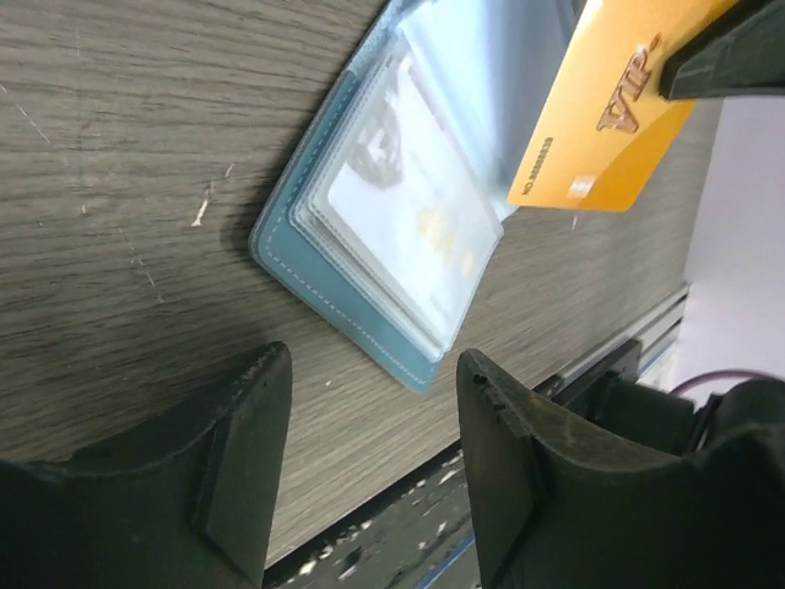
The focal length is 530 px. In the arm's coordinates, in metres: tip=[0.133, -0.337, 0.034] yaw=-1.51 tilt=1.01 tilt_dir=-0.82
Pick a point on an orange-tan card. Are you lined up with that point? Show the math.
Orange-tan card: at (608, 125)
Spot straight below the gripper: (317, 342)
Offset right in the picture: about 0.094 m
Offset up in the picture: about 0.063 m
Picture right, in the arm's axes = (cos(yaw), sin(yaw)) = (cos(-1.51), sin(-1.51)) = (0.061, -0.998)
Picture up, in the arm's axes = (-sin(yaw), cos(yaw)) = (0.998, 0.061)
Move = offset right * picture right + offset up * picture up = 0.094 * (0.061, -0.998) + 0.063 * (0.998, 0.061) = (0.069, -0.090) m
Goal = tip + move = (0.133, -0.337) + (0.069, -0.090) = (0.202, -0.427) m
Length of the move = sqrt(0.069^2 + (-0.090)^2) = 0.113 m
Lined up (within 0.02 m)? 0.113 >= 0.02, so no
